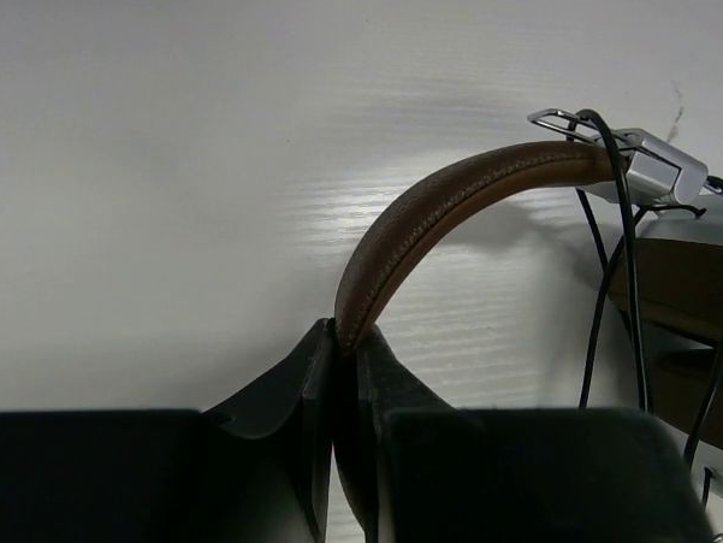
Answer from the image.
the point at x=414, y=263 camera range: 0.123 metres
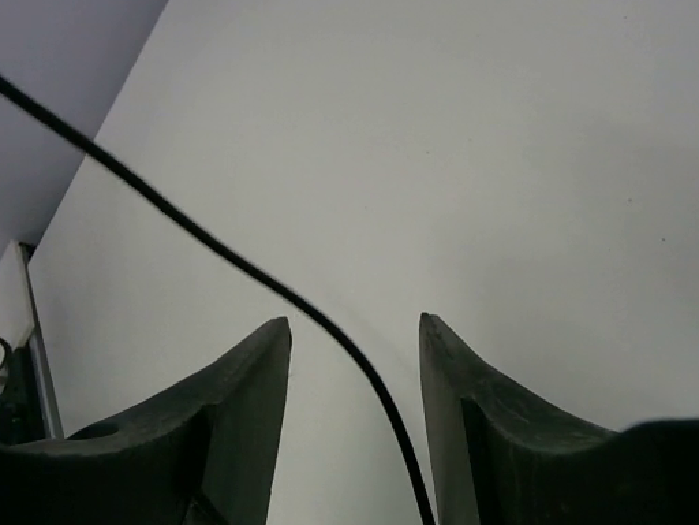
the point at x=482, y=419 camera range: 0.077 metres
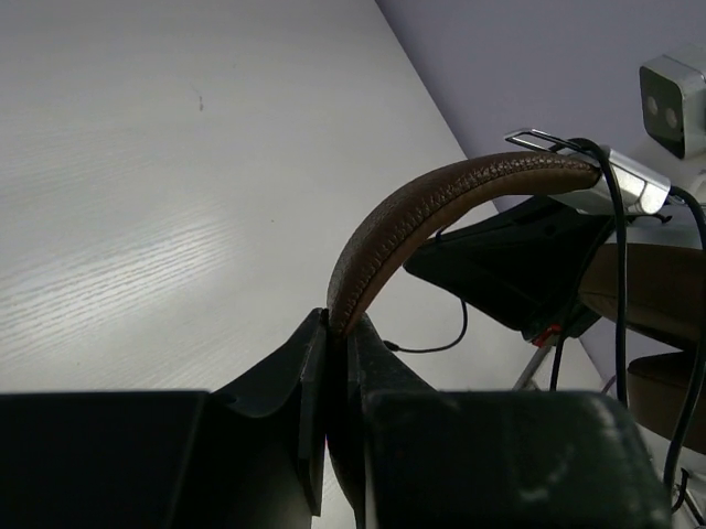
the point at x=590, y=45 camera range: 0.617 metres
